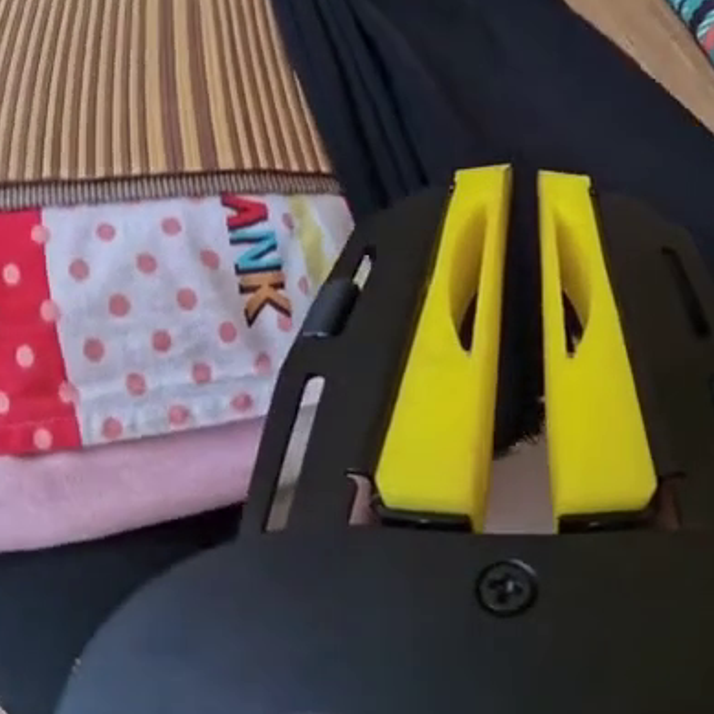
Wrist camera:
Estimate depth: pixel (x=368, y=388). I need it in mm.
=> 83mm
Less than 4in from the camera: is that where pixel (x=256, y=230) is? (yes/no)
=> No
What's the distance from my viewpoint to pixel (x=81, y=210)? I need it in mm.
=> 244mm
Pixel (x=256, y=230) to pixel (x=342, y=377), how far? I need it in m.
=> 0.211m
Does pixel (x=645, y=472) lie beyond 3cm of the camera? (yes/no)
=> Yes
